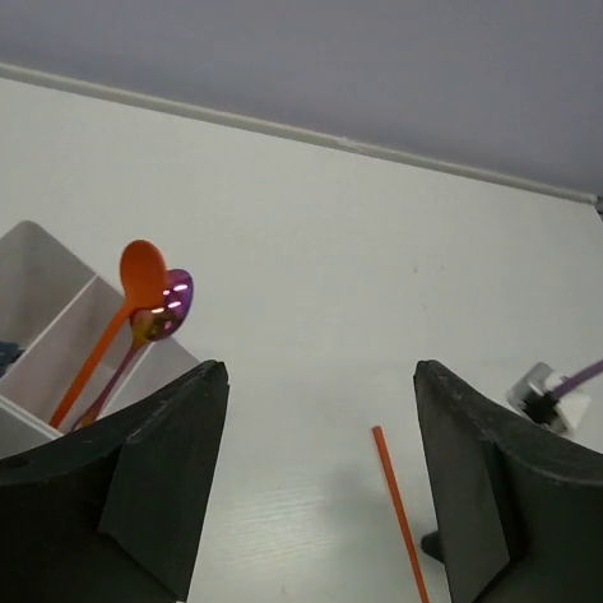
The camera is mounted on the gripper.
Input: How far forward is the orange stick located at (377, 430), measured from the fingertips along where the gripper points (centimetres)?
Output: 12.8 centimetres forward.
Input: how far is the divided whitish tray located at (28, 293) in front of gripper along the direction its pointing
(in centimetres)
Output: Approximately 14.1 centimetres.
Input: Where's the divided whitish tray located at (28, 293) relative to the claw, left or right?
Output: My answer: left.
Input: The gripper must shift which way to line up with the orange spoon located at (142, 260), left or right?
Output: Pretty sure it's left.
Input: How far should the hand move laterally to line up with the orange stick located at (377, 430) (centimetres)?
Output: 4.2 centimetres to the right, roughly.
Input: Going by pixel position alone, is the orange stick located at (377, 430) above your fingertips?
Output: No.
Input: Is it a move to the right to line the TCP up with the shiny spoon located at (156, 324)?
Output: No
